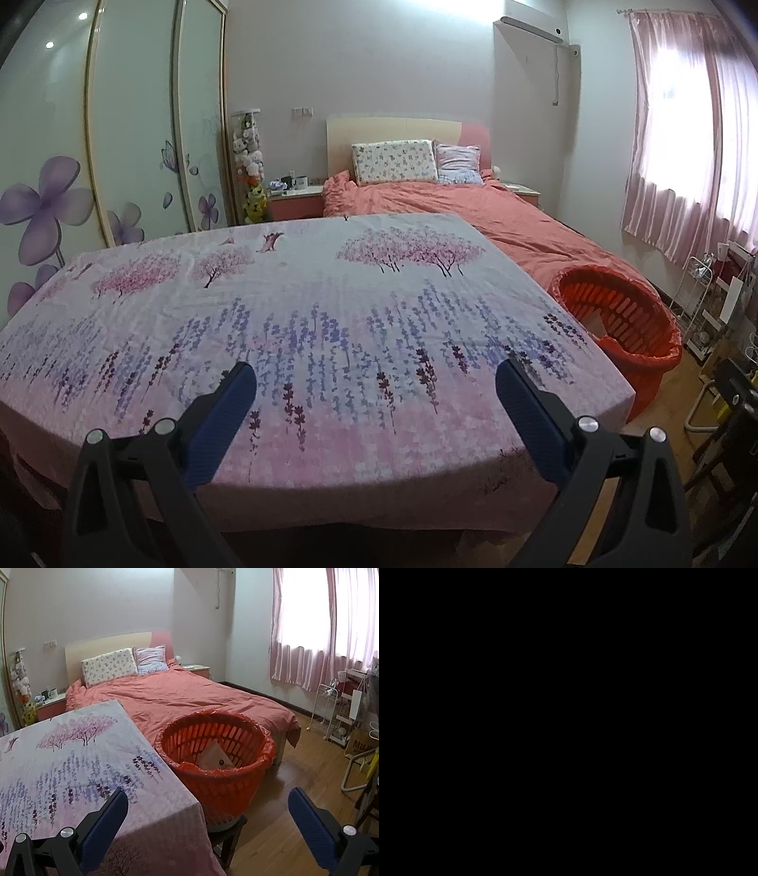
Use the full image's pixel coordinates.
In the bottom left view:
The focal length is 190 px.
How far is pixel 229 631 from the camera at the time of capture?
3.088 m

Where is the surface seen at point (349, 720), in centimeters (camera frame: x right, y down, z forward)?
(157.0, -4.8, 142.6)

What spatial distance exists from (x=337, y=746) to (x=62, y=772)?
2.186 meters

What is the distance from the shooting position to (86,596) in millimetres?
1793

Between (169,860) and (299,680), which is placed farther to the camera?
(299,680)

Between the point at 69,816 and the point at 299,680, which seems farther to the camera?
the point at 299,680

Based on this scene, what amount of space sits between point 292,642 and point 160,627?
5.959 feet

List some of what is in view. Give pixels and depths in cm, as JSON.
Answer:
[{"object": "red slatted plastic basket", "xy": [215, 751], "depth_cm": 55.8}]

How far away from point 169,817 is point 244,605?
329.8 cm

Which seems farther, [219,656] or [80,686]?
[219,656]

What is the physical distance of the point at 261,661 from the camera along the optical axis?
272.0cm

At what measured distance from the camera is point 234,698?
1.437 m

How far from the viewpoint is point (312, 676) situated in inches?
77.87

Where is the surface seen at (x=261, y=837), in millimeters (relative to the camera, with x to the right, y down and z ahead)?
(364, 608, 832)

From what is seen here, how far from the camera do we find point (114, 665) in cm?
211.7

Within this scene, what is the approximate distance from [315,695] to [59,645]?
329.1cm

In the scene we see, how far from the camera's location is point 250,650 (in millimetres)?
2839

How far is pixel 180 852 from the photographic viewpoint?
251 mm
